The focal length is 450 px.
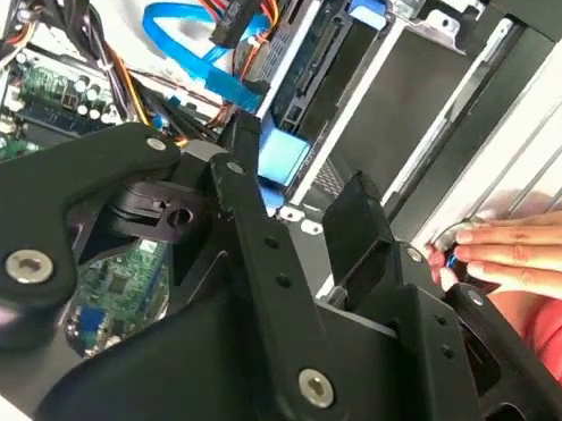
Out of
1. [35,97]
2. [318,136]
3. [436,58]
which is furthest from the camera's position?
[35,97]

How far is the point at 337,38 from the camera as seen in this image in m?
0.207

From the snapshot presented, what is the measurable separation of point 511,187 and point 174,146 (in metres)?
0.444

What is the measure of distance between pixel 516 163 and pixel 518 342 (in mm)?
396

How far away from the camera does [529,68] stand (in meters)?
0.207

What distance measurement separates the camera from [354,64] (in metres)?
0.214

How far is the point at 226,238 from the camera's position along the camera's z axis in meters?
0.091

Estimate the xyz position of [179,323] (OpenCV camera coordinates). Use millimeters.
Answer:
(-16, 18, 71)

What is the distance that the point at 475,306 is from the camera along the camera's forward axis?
0.114m

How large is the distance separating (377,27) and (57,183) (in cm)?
16.6

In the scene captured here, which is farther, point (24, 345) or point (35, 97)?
point (35, 97)

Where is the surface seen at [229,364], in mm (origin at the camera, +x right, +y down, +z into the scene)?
(-8, 24, 69)

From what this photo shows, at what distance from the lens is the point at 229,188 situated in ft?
0.327

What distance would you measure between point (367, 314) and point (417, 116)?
184 mm

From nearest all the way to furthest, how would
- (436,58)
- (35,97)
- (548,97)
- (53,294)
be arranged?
1. (53,294)
2. (436,58)
3. (35,97)
4. (548,97)

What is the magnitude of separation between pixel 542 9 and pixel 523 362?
0.540 ft

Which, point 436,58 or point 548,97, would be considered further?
point 548,97

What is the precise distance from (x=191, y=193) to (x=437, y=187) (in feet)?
0.542

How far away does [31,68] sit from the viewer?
1.037 feet

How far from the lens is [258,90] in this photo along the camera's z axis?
176mm

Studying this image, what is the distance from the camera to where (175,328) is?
0.070 metres

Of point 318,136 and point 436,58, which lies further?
point 436,58

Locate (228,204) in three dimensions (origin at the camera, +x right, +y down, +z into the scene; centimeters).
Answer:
(-1.1, -0.1, 9.4)
